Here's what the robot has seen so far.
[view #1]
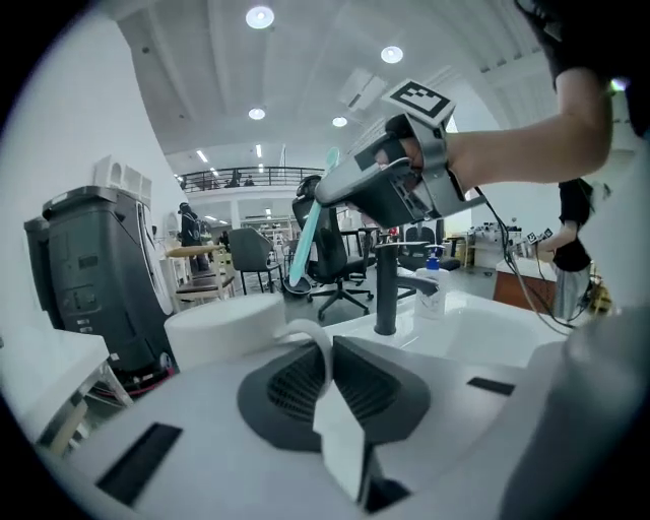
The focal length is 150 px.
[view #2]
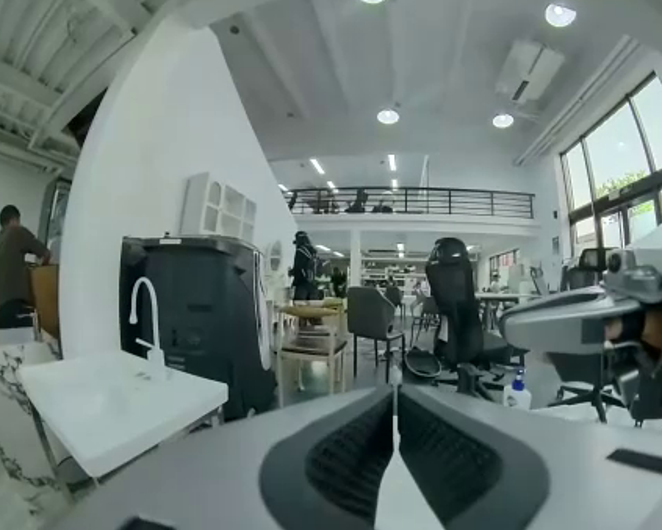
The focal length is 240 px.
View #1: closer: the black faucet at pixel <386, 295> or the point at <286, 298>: The black faucet at pixel <386, 295>
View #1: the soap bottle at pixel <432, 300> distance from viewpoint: 30.3 cm
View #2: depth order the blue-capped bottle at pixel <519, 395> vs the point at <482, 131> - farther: The point at <482, 131>
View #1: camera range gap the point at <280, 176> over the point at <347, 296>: 386.6 cm
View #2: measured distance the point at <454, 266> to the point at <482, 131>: 603.8 cm
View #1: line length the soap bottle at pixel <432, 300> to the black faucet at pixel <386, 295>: 13.3 cm
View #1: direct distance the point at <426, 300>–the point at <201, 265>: 341.0 cm
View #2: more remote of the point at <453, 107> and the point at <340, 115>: The point at <340, 115>
